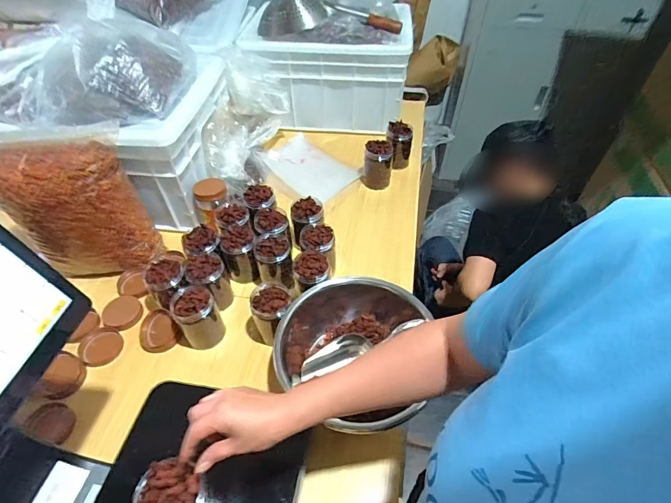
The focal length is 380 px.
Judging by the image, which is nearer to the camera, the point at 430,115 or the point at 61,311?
the point at 61,311

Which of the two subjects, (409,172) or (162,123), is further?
(409,172)

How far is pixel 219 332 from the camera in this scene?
2.638ft

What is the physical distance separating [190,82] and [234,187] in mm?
276

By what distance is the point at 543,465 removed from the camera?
221 mm

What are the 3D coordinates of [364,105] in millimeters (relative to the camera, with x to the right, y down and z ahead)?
(101, -503, 1312)

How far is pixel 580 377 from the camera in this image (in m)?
0.222

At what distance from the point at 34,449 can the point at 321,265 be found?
529 mm

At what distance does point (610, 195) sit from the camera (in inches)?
57.37

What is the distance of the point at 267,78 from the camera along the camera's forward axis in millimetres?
1146

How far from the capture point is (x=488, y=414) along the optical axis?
267 mm

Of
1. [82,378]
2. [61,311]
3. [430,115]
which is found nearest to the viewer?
[61,311]

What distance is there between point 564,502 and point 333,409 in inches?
10.64

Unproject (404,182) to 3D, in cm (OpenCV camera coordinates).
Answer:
(19.9, -20.0, 111.0)

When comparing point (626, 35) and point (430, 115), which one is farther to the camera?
point (430, 115)

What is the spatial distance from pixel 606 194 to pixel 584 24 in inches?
26.27

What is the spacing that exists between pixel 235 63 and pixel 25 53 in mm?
486

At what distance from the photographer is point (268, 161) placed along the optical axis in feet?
3.924

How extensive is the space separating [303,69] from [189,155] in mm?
476

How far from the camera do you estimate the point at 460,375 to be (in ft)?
1.445

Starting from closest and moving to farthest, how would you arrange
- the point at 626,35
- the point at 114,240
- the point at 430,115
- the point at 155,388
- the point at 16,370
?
the point at 16,370
the point at 155,388
the point at 114,240
the point at 626,35
the point at 430,115

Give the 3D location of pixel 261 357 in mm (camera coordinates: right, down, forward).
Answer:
(-149, 213, 769)

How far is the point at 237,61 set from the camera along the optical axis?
43.19 inches
